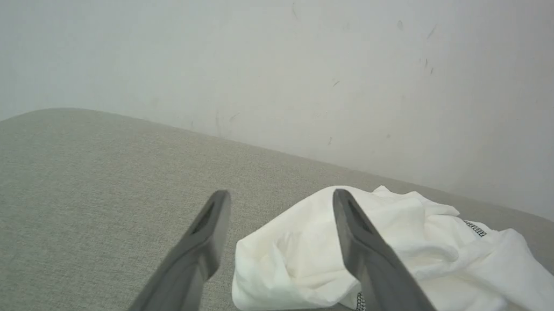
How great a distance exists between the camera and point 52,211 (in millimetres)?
237

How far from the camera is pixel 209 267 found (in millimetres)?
81

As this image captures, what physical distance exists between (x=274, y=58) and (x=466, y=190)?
1.879 ft

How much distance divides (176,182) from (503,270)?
331 mm

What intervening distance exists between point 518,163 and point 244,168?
2.188ft

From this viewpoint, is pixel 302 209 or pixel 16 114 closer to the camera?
pixel 302 209

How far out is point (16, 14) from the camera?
53.2cm

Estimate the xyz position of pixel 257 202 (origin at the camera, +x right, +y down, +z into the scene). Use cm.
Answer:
(-2.2, 5.4, 30.1)

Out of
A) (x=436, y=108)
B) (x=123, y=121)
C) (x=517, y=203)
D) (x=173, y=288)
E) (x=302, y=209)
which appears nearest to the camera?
(x=173, y=288)

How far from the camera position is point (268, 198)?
1.030ft

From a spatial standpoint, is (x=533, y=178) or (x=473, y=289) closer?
(x=473, y=289)

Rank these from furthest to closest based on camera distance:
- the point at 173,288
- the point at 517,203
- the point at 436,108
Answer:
the point at 517,203 > the point at 436,108 > the point at 173,288

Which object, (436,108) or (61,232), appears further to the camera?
(436,108)

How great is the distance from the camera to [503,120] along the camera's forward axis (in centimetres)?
54.6

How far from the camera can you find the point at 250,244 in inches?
7.73

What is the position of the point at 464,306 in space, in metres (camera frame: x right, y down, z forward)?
(0.159, 0.129, 0.209)

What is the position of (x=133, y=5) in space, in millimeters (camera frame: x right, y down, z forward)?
(-275, -288, 511)

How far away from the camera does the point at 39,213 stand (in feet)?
0.766

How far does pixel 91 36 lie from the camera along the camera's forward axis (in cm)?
54.4

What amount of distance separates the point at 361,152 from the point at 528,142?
39.1 centimetres

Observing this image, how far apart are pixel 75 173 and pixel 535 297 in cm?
45.3

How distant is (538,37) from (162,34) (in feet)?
2.420

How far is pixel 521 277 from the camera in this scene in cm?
20.2
